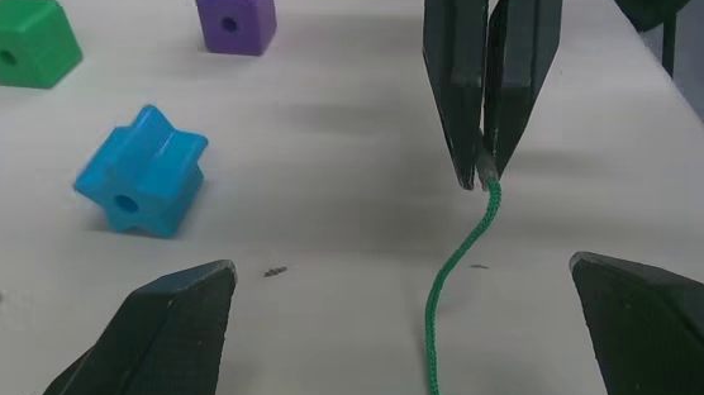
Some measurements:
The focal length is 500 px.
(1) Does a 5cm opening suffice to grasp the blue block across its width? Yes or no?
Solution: yes
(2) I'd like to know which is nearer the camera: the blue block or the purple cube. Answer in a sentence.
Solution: The blue block sits closer.
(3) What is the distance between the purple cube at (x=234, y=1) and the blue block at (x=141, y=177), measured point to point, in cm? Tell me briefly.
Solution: 11cm
